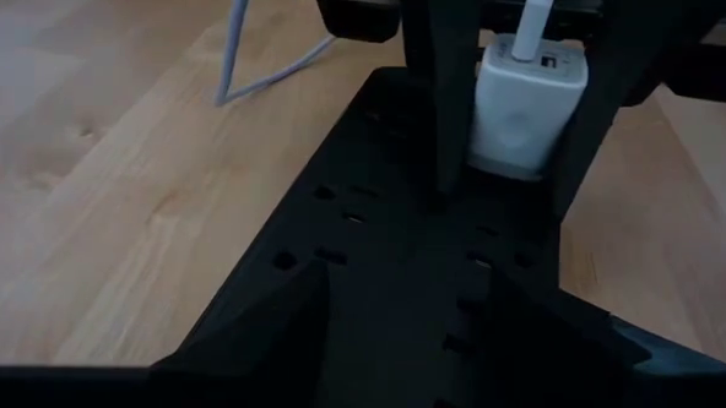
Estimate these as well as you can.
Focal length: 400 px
Tell me the distance from the viewpoint to the surface at (431, 351). In centimetres, please. Number only.
9.0

Tell me the distance from the viewpoint to the small white square charger block at (523, 110). In centimetres, please. Number only.
10.4

Tell me the distance from the viewpoint to the surface at (107, 99). In centimetres, please. Number only.
16.7

Tell me the distance from the viewpoint to the surface at (538, 132). In centimetres, please. Number only.
10.7

